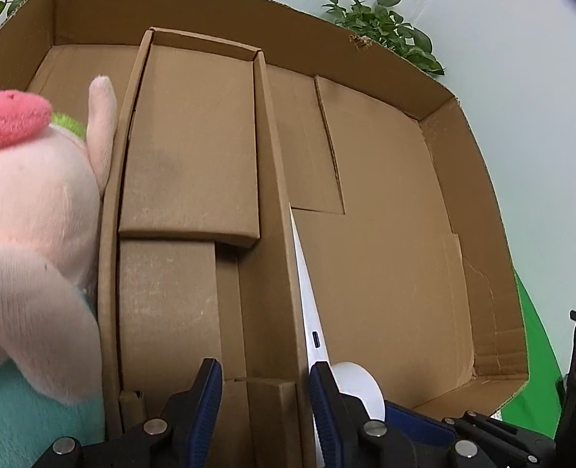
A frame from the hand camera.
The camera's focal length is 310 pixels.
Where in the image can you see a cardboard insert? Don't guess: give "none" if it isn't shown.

187,164

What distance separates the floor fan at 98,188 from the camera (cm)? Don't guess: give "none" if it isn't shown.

none

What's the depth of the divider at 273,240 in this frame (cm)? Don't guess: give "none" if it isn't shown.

15

